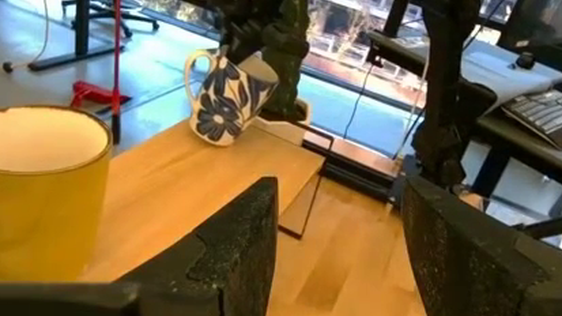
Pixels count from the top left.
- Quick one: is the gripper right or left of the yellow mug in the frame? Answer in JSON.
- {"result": "right"}
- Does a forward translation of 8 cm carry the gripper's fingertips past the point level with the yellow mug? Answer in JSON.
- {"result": false}
